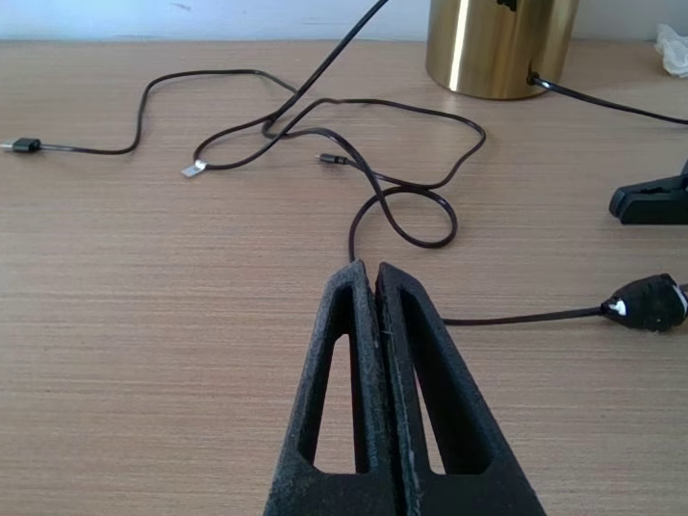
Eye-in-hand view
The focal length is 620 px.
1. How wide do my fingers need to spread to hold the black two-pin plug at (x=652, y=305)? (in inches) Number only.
1.2
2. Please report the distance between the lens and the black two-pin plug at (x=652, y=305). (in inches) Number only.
13.4
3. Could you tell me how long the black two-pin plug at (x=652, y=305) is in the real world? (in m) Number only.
0.045
